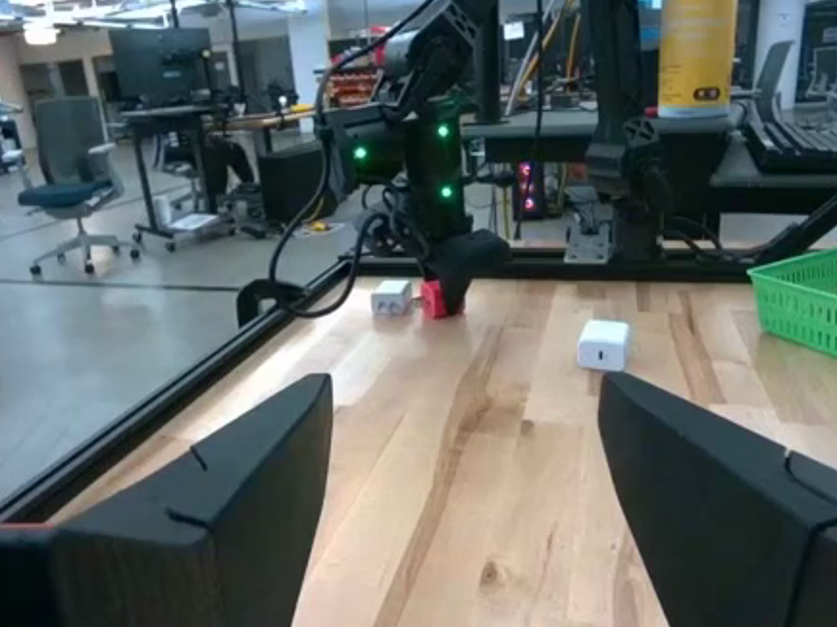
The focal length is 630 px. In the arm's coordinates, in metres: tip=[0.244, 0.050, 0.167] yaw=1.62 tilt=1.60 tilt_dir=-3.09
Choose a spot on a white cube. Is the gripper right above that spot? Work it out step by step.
White cube: pixel (607, 335)
Going straight down, the gripper lands: below the image
Gap right in the image ≈ 0.135 m
Gap up in the image ≈ 0.385 m
Image right, in the arm's axes = (cos(yaw), sin(yaw)) = (cos(1.62), sin(1.62)) = (-0.049, 0.999)
Image up, in the arm's axes = (-sin(yaw), cos(yaw)) = (-0.999, -0.049)
Move = gap right * image right + gap up * image up = 0.135 * (-0.049, 0.999) + 0.385 * (-0.999, -0.049) = (-0.391, 0.116) m
Target = tip + move = (0.244, 0.050) + (-0.391, 0.116) = (-0.147, 0.166) m
Distance to move = sqrt((-0.391)^2 + 0.116^2) = 0.408 m
Lined up (within 0.02 m)? 0.408 >= 0.02, so no
